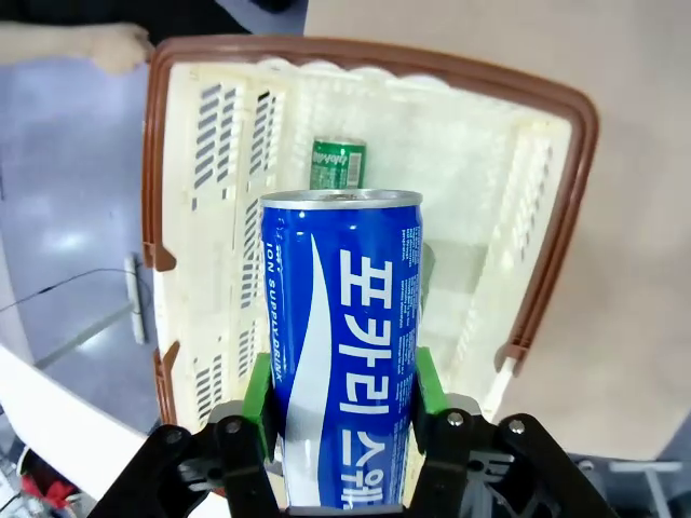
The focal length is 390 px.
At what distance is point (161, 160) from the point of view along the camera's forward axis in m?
0.228

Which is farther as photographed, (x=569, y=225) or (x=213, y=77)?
(x=213, y=77)

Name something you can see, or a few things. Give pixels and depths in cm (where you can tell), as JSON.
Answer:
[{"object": "basket", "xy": [540, 216]}, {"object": "green can", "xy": [337, 164], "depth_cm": 34.6}]

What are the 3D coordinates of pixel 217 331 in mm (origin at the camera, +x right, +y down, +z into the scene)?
(-124, 65, 367)

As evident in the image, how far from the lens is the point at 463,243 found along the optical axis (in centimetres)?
38.7

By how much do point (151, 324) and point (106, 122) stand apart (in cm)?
102.4

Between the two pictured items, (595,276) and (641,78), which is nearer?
(641,78)

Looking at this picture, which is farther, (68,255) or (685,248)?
(68,255)

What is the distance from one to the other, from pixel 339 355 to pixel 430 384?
3.5 cm

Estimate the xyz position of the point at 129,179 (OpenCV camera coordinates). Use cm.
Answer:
(-97.8, -39.0, 156.5)

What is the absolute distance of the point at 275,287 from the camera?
0.367 feet

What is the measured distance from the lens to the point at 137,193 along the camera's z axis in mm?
1572

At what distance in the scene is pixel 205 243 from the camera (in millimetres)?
309

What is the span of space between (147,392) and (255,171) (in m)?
2.175

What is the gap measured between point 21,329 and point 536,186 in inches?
142.10

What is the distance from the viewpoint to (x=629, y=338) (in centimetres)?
36.3

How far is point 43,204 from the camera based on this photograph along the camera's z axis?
71.92 inches

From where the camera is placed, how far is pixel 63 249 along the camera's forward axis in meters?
1.869
